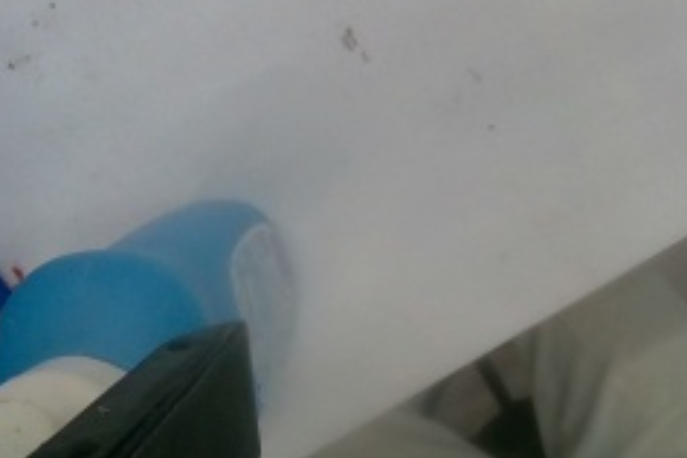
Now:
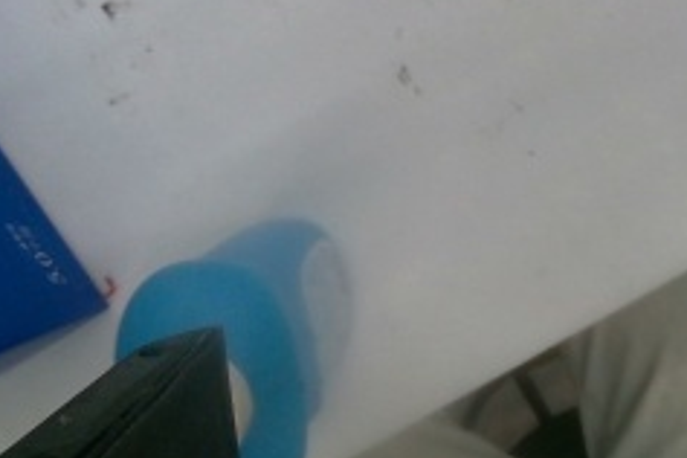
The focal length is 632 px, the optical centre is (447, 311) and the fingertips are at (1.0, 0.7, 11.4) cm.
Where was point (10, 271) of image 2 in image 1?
out of view
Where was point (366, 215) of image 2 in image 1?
[309, 197]
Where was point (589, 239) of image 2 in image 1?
[552, 223]
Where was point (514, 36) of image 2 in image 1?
out of view
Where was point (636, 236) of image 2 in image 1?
[601, 220]
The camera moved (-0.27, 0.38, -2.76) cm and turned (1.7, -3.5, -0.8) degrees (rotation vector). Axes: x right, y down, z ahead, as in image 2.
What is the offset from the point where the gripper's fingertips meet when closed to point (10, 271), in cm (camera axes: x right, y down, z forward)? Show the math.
In image 1: out of view, so can't triangulate
Depth by eye ≈ 27.0 cm
Right of the camera ≈ -18.9 cm
Down from the camera ≈ -1.7 cm
Offset = (right, down, depth) - fingertips = (-18.9, -1.7, 27.0) - (1.0, 0.7, 11.4) = (-19.9, -2.4, 15.6) cm
Between the fingers? no
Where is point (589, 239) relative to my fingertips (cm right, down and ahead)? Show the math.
In image 1: (552, 223)
Lens distortion: small
Corrected for the turn = (552, 223) rotated by (-1.7, 3.5, 0.8) degrees = (593, 243)
Disparity in x = 593 - 589 = 4 px, too small to triangulate
Depth by eye ≈ 34.1 cm
Right of the camera = (x - centre x) · depth / focal length = (589 - 447) · 34.1 / 632 = 7.7 cm
Down from the camera = (y - centre y) · depth / focal length = (239 - 311) · 34.1 / 632 = -3.9 cm
Offset = (right, down, depth) - fingertips = (7.7, -3.9, 34.1) - (1.0, 0.7, 11.4) = (6.7, -4.6, 22.7) cm
Between the fingers? no
